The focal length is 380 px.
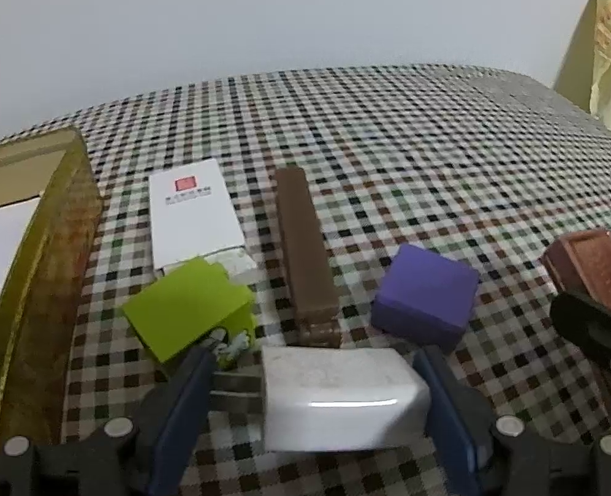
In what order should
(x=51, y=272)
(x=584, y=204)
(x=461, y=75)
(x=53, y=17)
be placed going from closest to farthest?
(x=51, y=272)
(x=584, y=204)
(x=53, y=17)
(x=461, y=75)

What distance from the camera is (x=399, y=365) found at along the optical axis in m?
0.10

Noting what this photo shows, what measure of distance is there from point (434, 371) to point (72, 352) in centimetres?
14.5

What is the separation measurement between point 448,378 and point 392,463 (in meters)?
0.04

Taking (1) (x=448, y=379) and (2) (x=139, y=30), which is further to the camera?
(2) (x=139, y=30)

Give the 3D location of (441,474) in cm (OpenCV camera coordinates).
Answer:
(4.8, 8.0, 10.9)

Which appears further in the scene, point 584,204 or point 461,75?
point 461,75

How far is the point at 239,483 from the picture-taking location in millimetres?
107

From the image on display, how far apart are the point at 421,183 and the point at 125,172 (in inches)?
7.83

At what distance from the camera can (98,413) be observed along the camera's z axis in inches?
4.74

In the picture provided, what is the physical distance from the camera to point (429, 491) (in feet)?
0.34

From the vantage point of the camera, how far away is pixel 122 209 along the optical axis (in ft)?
0.68

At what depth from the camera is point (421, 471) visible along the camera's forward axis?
0.11 metres

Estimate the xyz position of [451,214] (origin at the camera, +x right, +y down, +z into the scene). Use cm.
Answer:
(8.6, -2.0, 21.0)

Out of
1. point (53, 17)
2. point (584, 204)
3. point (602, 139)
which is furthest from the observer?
point (602, 139)

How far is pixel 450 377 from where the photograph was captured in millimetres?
93

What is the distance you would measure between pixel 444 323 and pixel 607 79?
599mm

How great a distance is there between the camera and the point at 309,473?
0.11 meters

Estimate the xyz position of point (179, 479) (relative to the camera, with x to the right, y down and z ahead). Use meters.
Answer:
(-0.031, 0.055, 0.075)

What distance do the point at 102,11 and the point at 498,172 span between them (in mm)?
386

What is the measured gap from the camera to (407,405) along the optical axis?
0.300 feet

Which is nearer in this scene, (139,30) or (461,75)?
(139,30)

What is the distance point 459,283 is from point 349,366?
0.07m
